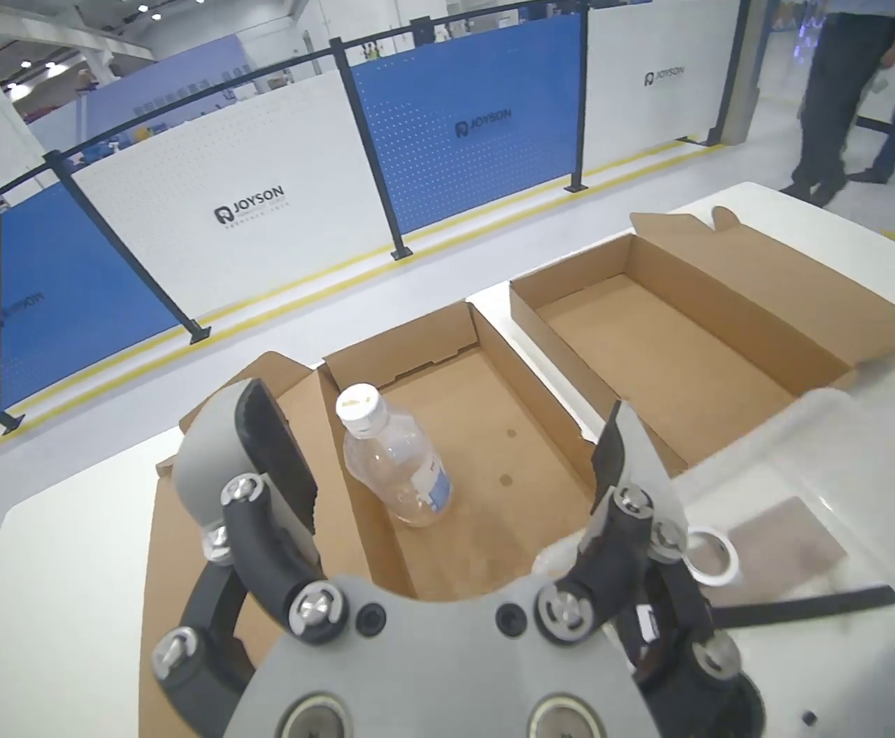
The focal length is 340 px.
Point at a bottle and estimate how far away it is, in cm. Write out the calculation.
Pixel: (389, 454)
Edges: (363, 483), (417, 425)
Span in pixels = sqrt((417 - 363)^2 + (483 - 425)^2) = 79 px
Physical span ≈ 5.8 cm
Depth = focal length * physical span / span in pixels = 340 * 5.8 / 79 = 25.0 cm
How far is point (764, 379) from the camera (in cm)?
36.8
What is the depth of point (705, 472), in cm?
23.5
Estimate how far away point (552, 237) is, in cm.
211.5
